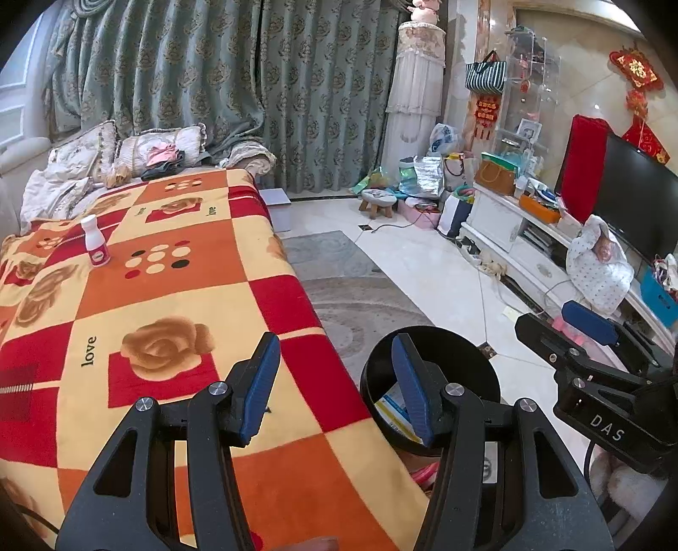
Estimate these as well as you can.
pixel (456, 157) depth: 168.5 cm
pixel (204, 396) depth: 7.0 cm
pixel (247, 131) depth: 154.0 cm
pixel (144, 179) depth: 104.4 cm
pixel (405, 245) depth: 160.7 cm
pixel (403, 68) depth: 163.4 cm
